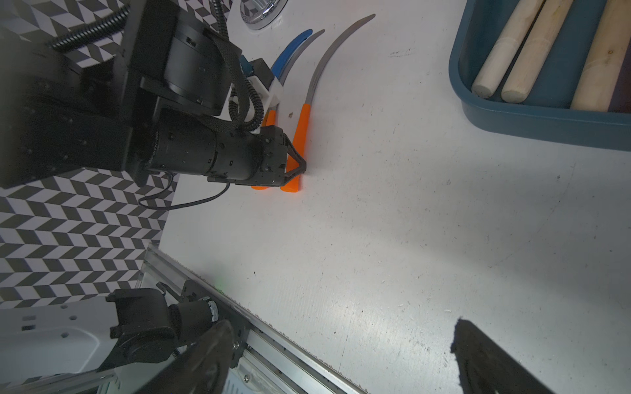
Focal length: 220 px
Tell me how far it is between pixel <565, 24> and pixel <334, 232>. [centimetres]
32.3 centimetres
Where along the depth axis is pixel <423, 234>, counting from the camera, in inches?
10.3 inches
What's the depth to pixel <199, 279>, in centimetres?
44.3 centimetres
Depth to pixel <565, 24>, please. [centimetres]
22.3 centimetres
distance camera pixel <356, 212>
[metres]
0.305 metres
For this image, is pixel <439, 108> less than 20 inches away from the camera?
yes
